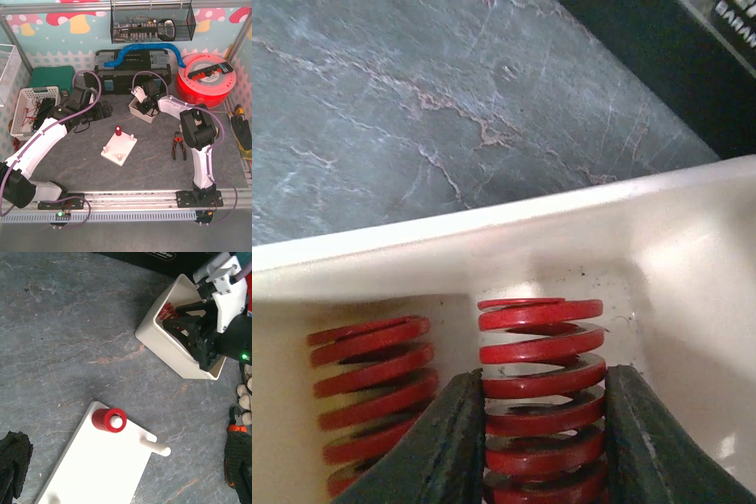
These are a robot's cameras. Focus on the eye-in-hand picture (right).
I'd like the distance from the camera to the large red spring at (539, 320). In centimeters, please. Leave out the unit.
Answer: 8.8
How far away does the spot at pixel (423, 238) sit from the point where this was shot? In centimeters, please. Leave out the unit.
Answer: 6.0
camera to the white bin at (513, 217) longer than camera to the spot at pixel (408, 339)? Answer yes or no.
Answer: no
